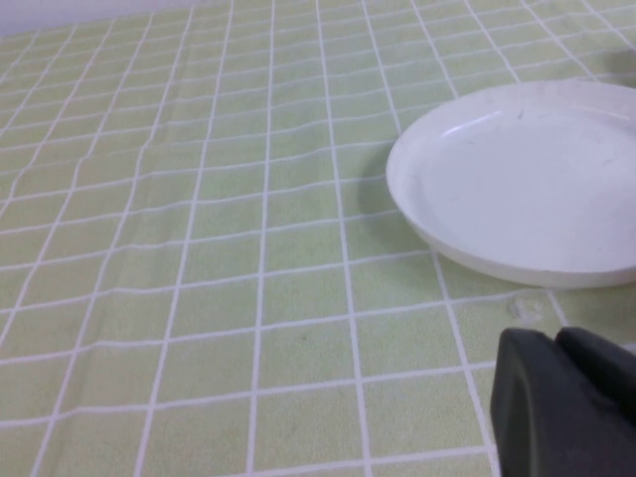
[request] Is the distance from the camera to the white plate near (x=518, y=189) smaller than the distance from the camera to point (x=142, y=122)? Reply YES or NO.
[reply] YES
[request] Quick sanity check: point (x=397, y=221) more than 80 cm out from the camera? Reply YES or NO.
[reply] NO
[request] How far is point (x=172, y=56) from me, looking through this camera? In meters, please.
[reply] approximately 0.625 m
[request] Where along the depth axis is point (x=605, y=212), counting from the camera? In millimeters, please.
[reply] approximately 328 mm
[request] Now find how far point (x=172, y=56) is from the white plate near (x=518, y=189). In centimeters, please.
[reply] approximately 41.2 cm
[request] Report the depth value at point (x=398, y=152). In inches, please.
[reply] approximately 15.1 in
